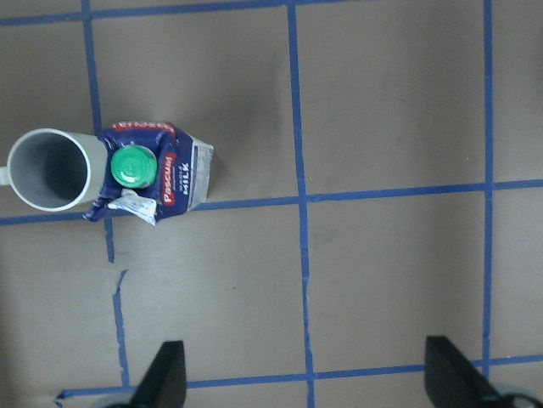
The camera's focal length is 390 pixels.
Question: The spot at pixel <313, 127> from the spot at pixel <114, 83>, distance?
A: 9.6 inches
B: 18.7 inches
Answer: A

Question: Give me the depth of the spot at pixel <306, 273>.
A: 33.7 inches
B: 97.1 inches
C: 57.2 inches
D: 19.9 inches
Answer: D

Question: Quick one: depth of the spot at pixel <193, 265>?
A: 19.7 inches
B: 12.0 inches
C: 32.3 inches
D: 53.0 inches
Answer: A

